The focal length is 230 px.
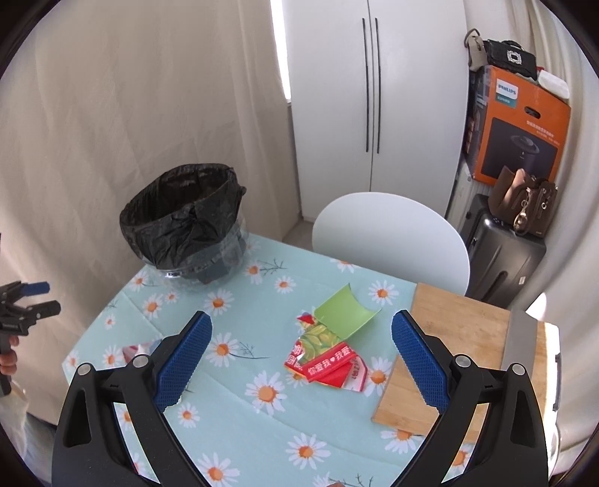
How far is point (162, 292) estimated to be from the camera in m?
0.43

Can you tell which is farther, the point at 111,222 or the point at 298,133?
the point at 298,133

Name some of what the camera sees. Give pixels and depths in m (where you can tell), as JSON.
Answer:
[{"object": "wooden cutting board", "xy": [456, 349], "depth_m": 0.268}, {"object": "curved green card", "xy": [344, 311], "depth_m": 0.354}, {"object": "suitcase", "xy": [502, 255]}, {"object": "white wardrobe", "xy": [374, 97], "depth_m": 0.957}, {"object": "bin", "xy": [187, 232], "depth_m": 0.304}, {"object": "white chair", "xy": [393, 240], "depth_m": 0.485}]

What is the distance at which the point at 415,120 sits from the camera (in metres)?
0.93

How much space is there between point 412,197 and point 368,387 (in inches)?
47.85

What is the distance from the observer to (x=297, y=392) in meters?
0.28

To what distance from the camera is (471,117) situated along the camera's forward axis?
75.8cm

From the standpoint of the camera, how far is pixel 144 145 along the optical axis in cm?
56.9

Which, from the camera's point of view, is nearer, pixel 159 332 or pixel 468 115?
pixel 159 332

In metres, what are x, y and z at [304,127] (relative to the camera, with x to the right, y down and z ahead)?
(0.033, -0.739, 1.263)

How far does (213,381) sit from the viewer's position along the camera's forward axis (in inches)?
11.56

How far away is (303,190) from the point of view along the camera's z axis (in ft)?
5.22

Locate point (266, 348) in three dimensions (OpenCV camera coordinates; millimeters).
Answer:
(-50, 154, 334)

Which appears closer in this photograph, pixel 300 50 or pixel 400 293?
pixel 400 293

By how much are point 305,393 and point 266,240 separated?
34.0 cm

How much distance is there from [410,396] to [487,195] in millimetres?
1015

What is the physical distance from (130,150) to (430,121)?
129.0 centimetres

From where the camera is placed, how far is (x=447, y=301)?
333 mm
